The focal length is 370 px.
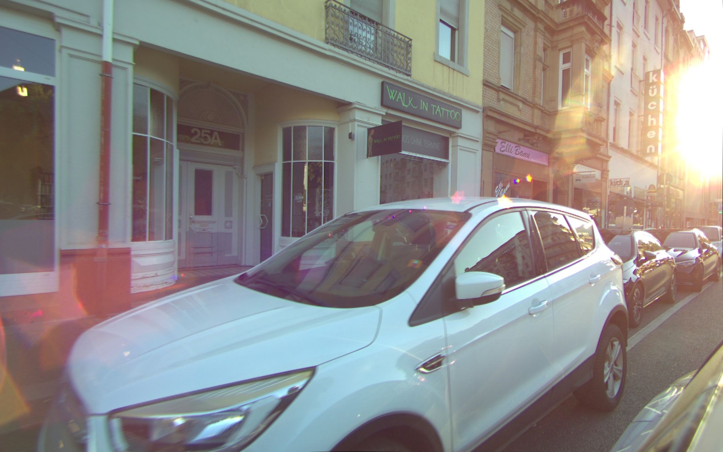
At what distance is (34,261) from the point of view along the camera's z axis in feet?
15.2

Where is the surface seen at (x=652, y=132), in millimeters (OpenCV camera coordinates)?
(17028, -4975, 21517)

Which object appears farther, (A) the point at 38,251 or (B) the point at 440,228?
(A) the point at 38,251

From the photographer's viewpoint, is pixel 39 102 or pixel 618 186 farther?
pixel 618 186

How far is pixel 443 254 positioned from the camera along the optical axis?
10.4 feet

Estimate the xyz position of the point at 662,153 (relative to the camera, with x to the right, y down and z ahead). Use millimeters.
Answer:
(21234, -4536, 25951)

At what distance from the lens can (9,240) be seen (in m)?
4.49

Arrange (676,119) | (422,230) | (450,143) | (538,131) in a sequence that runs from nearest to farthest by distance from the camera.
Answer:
(422,230) → (450,143) → (538,131) → (676,119)

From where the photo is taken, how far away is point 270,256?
284cm

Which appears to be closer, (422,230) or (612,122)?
(422,230)

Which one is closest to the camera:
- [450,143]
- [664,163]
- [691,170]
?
[450,143]

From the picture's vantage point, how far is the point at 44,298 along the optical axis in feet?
15.2

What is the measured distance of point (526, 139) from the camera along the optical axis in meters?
12.7

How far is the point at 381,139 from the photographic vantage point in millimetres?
7622

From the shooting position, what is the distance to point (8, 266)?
4.49 meters

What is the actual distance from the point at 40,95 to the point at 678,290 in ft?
40.1

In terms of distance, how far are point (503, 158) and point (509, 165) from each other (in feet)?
1.78

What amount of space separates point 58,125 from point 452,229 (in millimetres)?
5109

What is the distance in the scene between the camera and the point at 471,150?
10.5 m

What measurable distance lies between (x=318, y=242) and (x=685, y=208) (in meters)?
41.6

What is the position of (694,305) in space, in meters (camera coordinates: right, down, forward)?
(6.22, 1.48, 6.88)

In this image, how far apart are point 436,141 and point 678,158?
31.4m

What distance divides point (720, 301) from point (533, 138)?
7192 millimetres
